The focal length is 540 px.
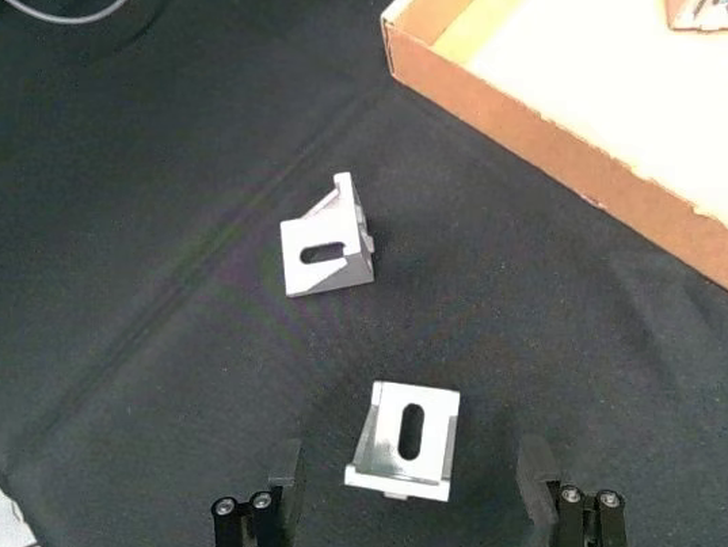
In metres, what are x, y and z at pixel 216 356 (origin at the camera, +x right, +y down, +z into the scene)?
(-0.066, 0.037, 0.240)

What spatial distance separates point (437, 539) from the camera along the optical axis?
20.5cm

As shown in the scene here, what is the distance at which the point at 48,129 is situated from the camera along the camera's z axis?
29.4 cm

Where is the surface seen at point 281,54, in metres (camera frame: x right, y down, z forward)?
(-0.044, -0.117, 0.287)

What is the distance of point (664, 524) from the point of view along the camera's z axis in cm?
19.5

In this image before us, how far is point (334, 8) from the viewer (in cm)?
29.2

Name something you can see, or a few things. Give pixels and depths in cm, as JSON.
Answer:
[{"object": "black table", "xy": [143, 220], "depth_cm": 26.7}, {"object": "small silver slotted angle iron", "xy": [406, 441], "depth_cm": 21.4}]

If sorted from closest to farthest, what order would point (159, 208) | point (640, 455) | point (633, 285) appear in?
point (640, 455) < point (633, 285) < point (159, 208)

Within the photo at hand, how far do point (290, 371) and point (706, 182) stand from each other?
0.200 m

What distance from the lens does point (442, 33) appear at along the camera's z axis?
274 mm

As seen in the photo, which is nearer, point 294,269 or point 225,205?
point 294,269

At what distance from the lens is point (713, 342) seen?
8.33 inches

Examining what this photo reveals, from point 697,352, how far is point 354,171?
6.59 inches

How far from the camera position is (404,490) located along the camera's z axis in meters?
0.173

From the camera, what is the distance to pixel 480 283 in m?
0.233

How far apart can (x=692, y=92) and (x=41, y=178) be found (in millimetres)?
329

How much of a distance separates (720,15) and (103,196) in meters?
0.310
